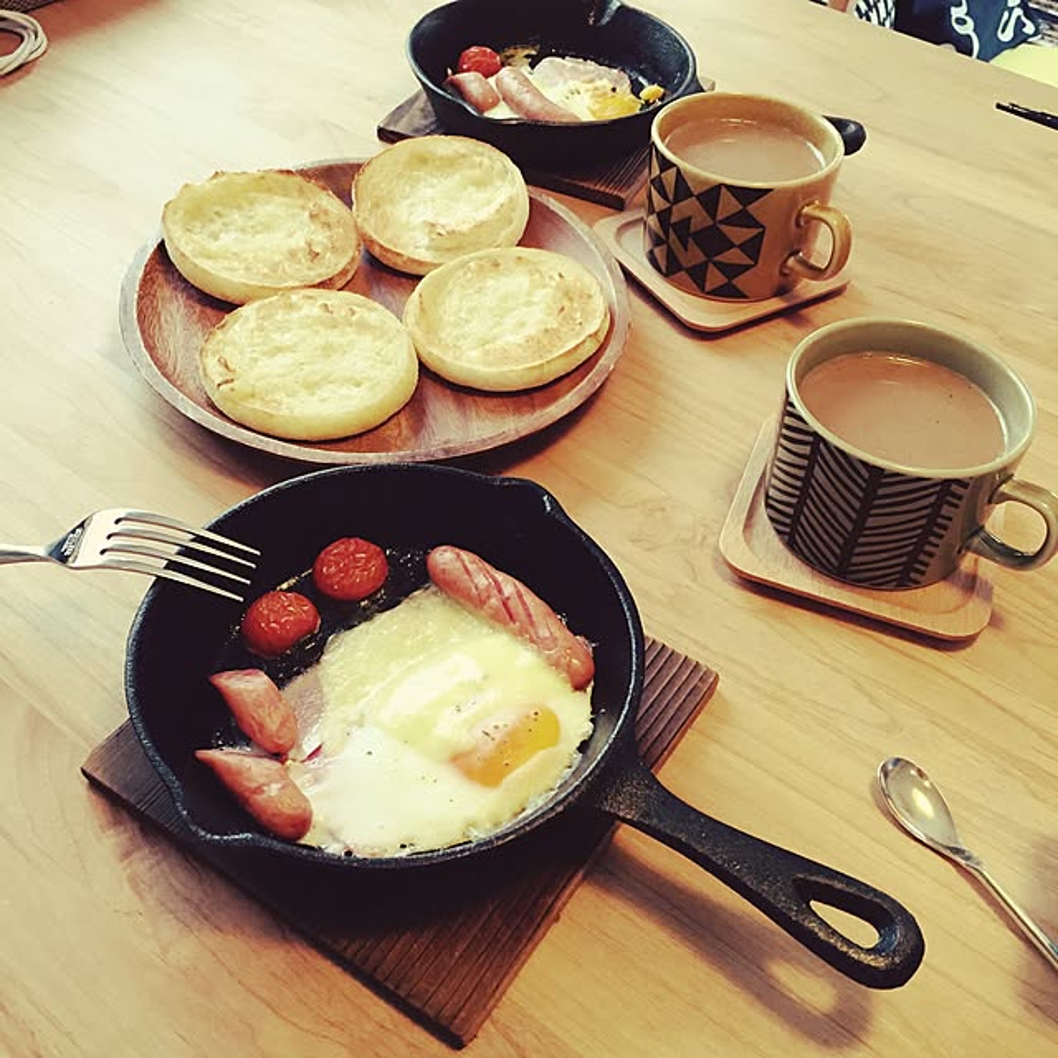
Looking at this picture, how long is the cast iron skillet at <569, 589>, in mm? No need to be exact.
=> Approximately 282 millimetres
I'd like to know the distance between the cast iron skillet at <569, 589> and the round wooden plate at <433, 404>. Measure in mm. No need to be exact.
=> Approximately 134 millimetres
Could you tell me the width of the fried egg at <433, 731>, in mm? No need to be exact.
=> Approximately 91 millimetres
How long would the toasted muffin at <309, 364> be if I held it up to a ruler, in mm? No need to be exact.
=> Approximately 89 millimetres
